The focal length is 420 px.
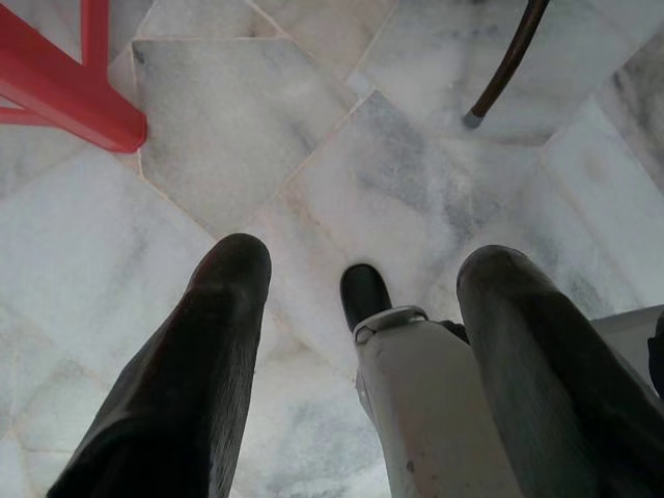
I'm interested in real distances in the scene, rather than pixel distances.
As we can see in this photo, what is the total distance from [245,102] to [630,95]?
1.971 feet

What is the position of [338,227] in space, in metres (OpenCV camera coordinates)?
(0.005, -0.030, 0.644)

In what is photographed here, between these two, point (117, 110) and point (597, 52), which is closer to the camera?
point (117, 110)

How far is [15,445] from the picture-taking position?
2.119ft

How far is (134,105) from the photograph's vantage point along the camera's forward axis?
2.099 ft

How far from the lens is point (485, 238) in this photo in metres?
0.647

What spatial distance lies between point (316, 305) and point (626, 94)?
58.5cm

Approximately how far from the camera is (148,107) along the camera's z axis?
2.103 feet

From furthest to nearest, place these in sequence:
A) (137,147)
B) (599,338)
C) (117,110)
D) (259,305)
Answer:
(137,147) → (117,110) → (259,305) → (599,338)

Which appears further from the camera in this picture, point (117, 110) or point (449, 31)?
point (449, 31)

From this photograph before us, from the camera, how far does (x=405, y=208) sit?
25.38 inches

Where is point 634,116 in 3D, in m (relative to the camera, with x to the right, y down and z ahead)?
(0.469, -0.204, 0.648)

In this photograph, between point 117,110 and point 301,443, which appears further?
point 301,443

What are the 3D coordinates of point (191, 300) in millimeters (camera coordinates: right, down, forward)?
(-25, 9, 73)

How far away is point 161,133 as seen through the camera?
641mm

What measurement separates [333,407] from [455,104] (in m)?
0.506

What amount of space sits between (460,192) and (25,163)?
673mm

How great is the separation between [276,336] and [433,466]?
1.781ft

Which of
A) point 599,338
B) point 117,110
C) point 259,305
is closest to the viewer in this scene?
point 599,338

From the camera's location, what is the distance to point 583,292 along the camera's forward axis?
2.137 ft

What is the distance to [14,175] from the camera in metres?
0.640

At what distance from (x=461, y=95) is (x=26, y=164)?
0.680 m

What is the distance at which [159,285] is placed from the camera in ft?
2.106
